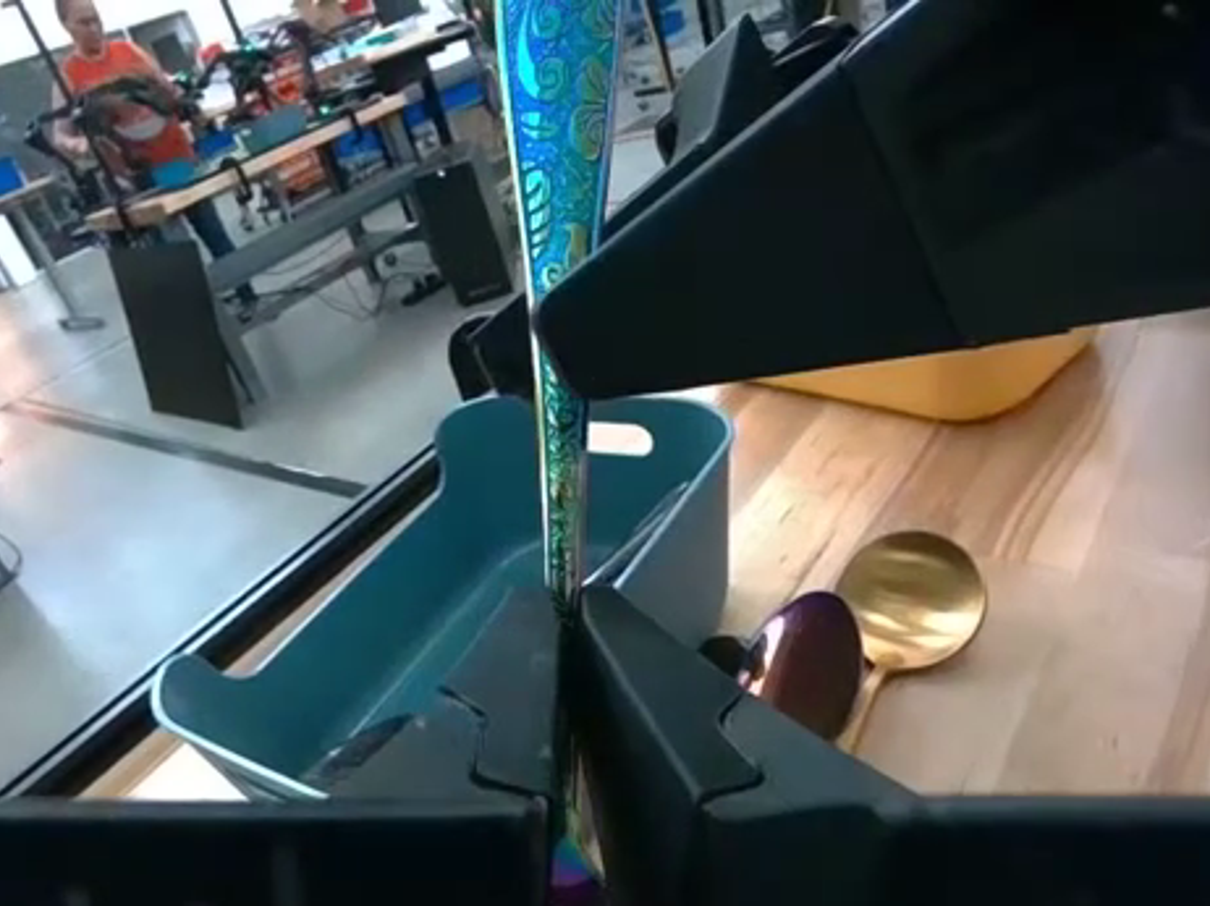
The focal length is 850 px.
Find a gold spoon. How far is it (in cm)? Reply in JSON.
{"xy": [910, 587], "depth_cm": 29.3}
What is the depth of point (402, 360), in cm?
337.5
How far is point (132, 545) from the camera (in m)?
2.729
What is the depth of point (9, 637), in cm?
246.8
